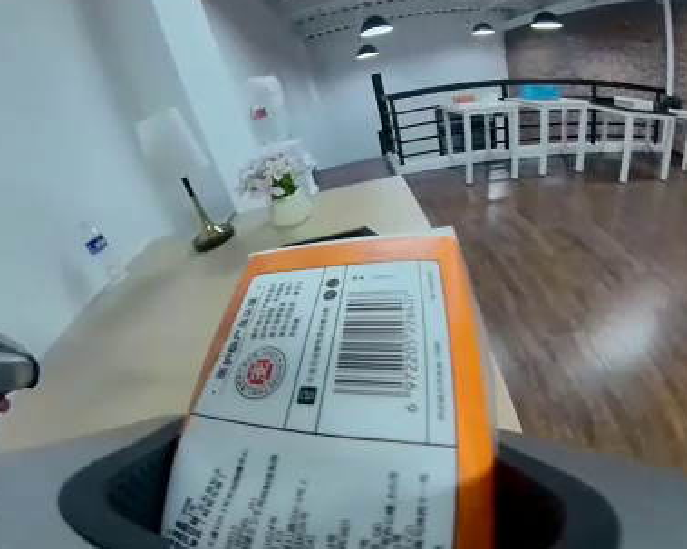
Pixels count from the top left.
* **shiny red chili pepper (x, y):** No shiny red chili pepper in this image
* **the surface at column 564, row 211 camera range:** 71.2 inches
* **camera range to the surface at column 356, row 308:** 3.2 inches
